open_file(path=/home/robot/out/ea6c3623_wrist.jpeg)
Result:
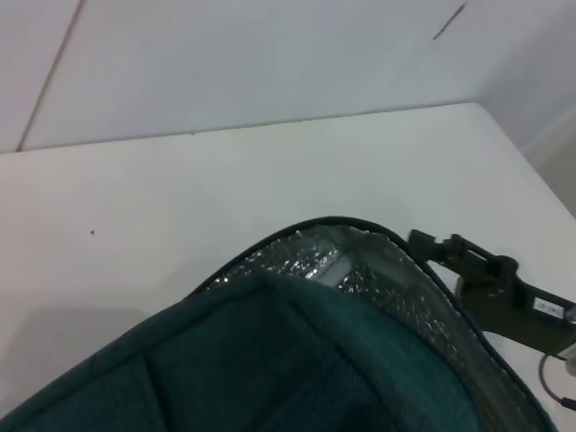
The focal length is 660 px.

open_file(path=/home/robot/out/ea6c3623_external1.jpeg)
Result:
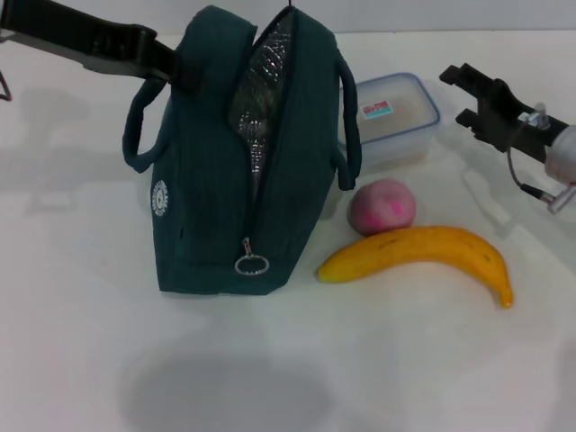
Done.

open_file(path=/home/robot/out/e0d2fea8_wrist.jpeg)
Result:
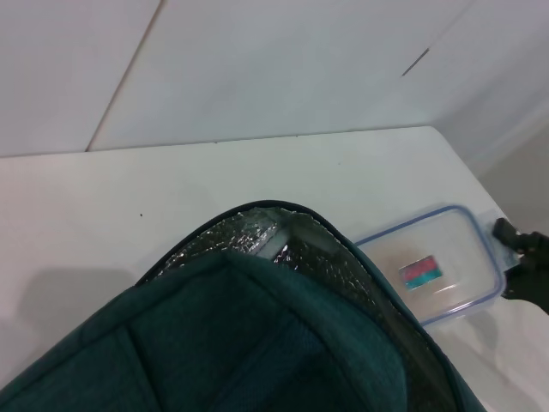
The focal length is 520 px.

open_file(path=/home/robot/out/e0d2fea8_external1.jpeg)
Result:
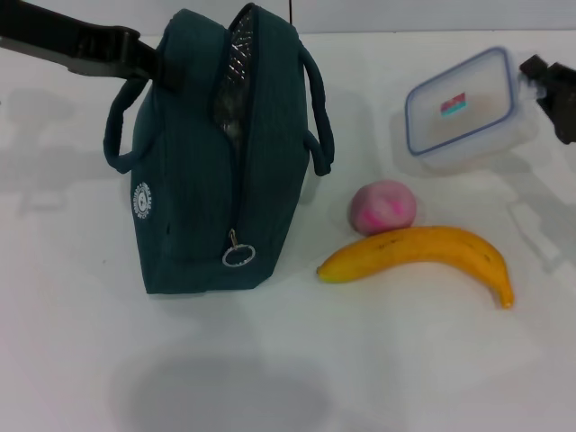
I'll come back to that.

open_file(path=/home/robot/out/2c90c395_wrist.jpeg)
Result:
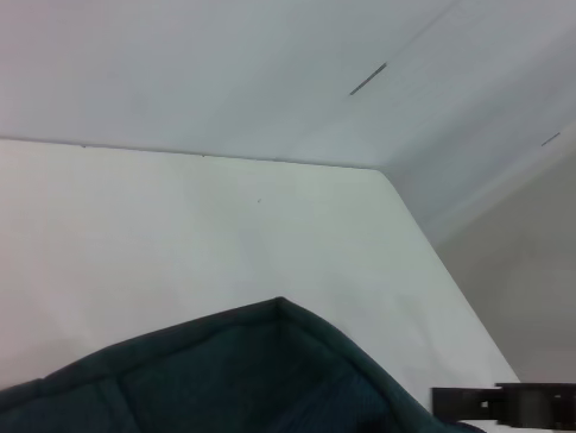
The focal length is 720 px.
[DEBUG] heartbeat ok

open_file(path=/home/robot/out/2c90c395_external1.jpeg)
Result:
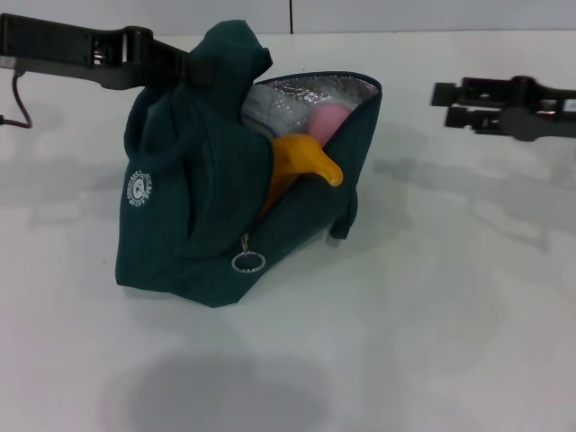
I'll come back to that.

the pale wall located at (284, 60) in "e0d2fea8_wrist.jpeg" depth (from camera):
0.470 m
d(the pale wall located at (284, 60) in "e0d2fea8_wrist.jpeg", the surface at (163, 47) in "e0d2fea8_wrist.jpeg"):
0.132 m
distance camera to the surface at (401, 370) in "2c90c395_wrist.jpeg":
0.660 m
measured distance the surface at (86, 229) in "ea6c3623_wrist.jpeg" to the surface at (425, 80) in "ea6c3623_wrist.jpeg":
0.428 m
